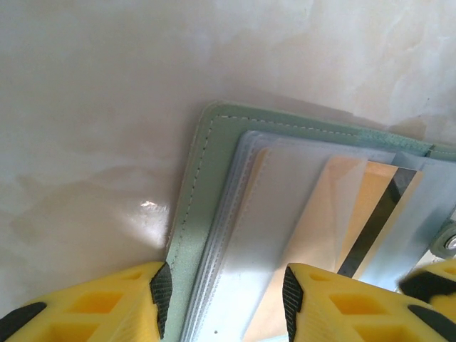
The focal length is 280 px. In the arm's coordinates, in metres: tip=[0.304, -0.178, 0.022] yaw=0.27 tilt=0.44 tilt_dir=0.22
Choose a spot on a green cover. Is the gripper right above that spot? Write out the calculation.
Green cover: pixel (224, 121)
Spot straight below the gripper: (219, 265)
Offset right in the picture ≈ 0.002 m
Offset up in the picture ≈ 0.050 m
Picture right, in the arm's axes = (cos(yaw), sin(yaw)) = (cos(0.27), sin(0.27)) = (0.964, 0.267)
Picture up, in the arm's axes = (-sin(yaw), cos(yaw)) = (-0.267, 0.964)
Move = offset right * picture right + offset up * picture up = 0.002 * (0.964, 0.267) + 0.050 * (-0.267, 0.964) = (-0.011, 0.049) m
New position = tip + move = (0.304, -0.178) + (-0.011, 0.049) = (0.293, -0.129) m
Distance to move = sqrt((-0.011)^2 + 0.049^2) = 0.050 m
Lined up (within 0.02 m)? 0.050 >= 0.02, so no
